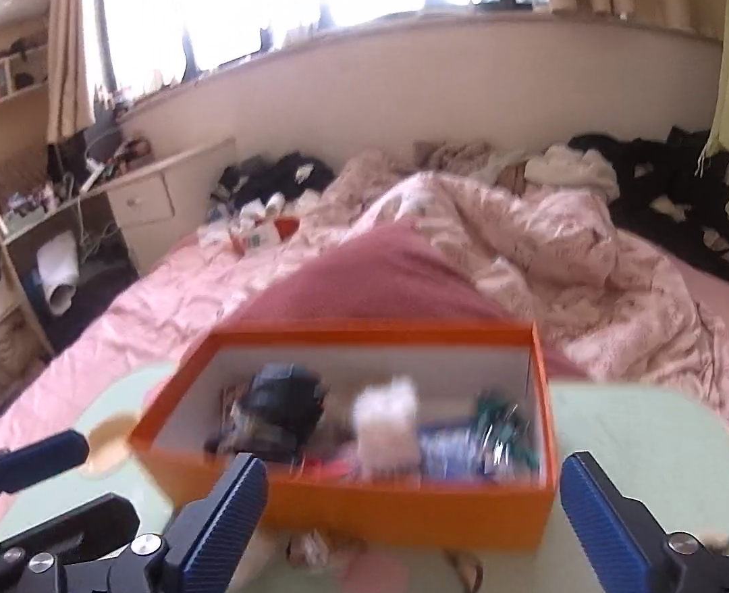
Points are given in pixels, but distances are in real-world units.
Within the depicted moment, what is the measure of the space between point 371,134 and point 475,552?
4.451 feet

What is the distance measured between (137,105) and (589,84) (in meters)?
1.877

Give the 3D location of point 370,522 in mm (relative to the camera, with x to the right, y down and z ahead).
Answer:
(1, 109, 181)

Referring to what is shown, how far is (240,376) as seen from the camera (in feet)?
1.056

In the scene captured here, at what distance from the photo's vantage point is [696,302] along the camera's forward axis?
57.2cm

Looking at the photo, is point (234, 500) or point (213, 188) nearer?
point (234, 500)

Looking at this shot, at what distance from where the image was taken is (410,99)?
1.243 metres

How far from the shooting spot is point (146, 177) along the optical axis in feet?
4.273

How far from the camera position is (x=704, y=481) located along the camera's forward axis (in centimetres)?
17.7

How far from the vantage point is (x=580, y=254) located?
22.77 inches

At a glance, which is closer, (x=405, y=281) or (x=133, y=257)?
(x=405, y=281)

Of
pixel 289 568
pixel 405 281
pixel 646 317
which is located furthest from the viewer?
pixel 646 317

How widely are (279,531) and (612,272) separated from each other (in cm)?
65.2

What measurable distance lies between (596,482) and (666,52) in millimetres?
1353

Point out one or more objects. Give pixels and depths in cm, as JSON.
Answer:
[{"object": "orange box", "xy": [413, 514], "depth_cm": 16.8}, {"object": "white fluffy ball", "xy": [386, 419], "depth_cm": 20.4}, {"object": "green toy car", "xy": [501, 426], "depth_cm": 22.7}]

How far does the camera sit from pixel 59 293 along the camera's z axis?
4.584 ft

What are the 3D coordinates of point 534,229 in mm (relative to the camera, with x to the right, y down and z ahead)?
(264, -111, 611)

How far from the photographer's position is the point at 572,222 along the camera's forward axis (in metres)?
0.610
